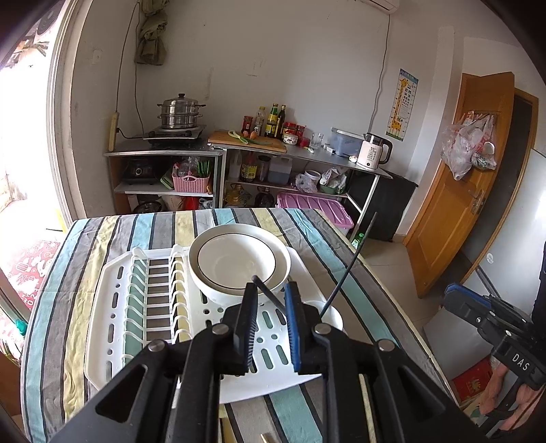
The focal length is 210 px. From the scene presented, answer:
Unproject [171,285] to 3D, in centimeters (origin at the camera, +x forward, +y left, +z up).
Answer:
(32.2, 16.6, -8.6)

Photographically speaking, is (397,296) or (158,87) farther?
(397,296)

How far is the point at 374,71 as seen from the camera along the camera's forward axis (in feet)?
3.78

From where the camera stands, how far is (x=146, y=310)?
27.4cm

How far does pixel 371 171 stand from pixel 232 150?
94.0cm

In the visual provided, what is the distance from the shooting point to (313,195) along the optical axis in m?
1.64

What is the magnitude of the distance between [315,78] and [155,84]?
3.841 feet

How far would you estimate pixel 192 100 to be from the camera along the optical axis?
3.314ft

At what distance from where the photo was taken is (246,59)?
3.563ft

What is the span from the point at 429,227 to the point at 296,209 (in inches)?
66.09

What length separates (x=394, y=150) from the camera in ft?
5.28

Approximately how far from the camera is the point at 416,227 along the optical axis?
1.80 m

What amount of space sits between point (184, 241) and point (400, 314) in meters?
0.49

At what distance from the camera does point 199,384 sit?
0.05 metres

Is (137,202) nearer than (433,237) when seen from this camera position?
Yes

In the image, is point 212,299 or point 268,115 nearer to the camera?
point 212,299

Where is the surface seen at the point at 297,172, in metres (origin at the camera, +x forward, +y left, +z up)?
(1.632, -0.222, 0.500)

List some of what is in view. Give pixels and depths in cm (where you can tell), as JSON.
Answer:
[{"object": "white bowl", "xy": [239, 262], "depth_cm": 33.9}, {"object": "white dish rack", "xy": [113, 320], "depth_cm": 23.7}, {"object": "striped table", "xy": [78, 259]}, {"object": "black chopstick", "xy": [270, 295]}]
